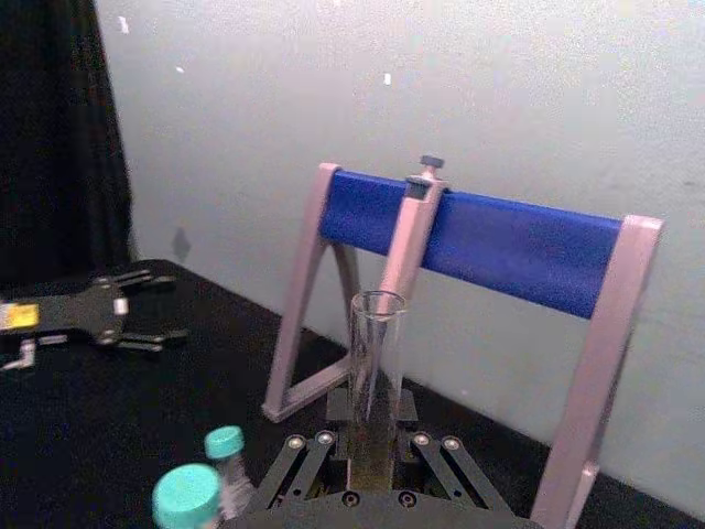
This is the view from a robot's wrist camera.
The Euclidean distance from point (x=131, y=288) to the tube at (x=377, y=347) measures 39.6 centimetres.
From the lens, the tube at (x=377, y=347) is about 12.7 centimetres away.
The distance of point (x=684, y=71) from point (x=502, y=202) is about 16.8 centimetres.
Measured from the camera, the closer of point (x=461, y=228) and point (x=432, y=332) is point (x=461, y=228).
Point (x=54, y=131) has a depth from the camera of 86.9 centimetres.
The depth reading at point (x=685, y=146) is 33.4 centimetres.
